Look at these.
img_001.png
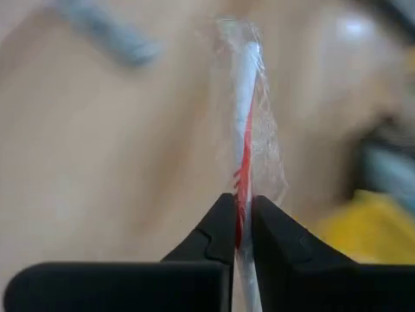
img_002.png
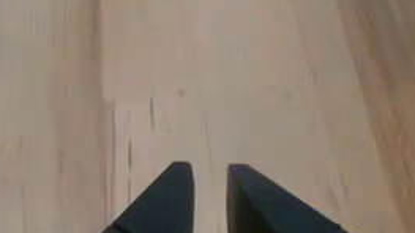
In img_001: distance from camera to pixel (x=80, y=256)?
About 16.5 cm.
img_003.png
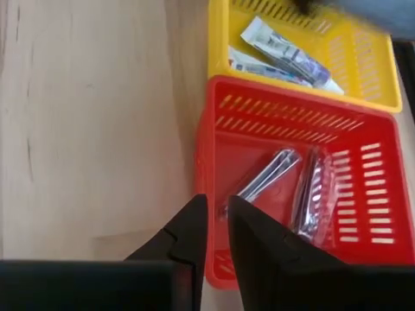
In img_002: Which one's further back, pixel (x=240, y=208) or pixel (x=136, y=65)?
That would be pixel (x=136, y=65).
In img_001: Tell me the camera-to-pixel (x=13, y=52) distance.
Pixel (x=13, y=52) sits about 18.5 cm away.
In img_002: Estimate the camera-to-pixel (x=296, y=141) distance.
It's roughly 21.3 cm from the lens.
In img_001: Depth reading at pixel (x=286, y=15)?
The depth is 33.2 cm.
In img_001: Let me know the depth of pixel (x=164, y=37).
Maybe 24.2 cm.
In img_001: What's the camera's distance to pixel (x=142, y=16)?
23.8 cm, roughly.
